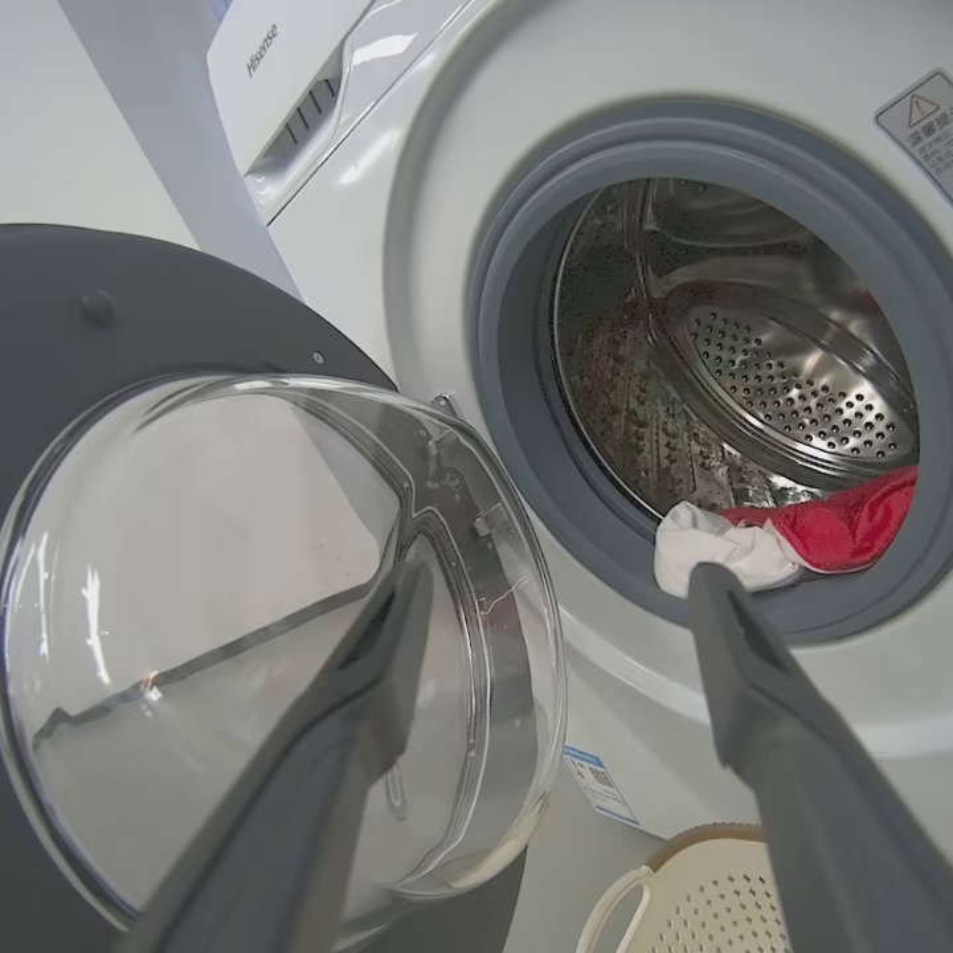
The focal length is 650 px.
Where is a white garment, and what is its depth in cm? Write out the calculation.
Pixel: (702, 538)
Opposite edges: (654, 551), (784, 541)
Apparent size = √((784 − 654)² + (551 − 541)²) = 130 px
Physical size ≈ 9.1 cm
Depth = focal length × physical size / apparent size = 650 × 9.1 / 130 = 45.5 cm
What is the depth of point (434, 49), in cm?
33.3
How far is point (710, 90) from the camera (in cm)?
27.6
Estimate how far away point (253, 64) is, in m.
0.429
